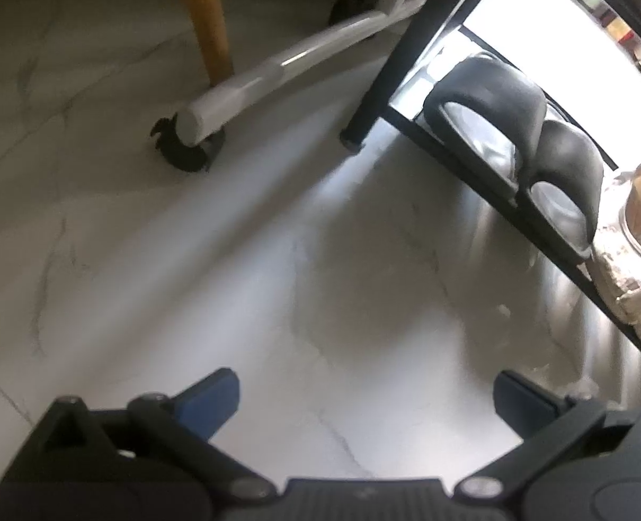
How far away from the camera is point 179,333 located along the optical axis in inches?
9.09

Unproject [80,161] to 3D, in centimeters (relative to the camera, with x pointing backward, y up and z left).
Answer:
(-25.4, 7.7, 18.6)

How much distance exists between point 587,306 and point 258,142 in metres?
0.397

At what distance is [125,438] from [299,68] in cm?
27.5

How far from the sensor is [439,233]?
1.103 ft

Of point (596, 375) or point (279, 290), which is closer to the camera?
point (279, 290)

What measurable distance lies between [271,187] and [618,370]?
441 millimetres

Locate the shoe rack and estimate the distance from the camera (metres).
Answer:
(528,231), 0.311 metres

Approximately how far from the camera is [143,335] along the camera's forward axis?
0.731ft

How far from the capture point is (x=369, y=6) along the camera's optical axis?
366mm

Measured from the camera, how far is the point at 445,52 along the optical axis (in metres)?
0.474

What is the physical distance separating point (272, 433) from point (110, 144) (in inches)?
9.56

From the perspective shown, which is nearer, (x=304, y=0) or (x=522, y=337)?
(x=522, y=337)

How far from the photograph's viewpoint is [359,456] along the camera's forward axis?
9.19 inches

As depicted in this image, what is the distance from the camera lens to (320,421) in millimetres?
236

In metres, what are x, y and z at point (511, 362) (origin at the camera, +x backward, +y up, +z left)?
(-0.306, -0.089, -0.166)

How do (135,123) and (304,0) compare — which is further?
(304,0)

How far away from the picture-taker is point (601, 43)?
1.401 m
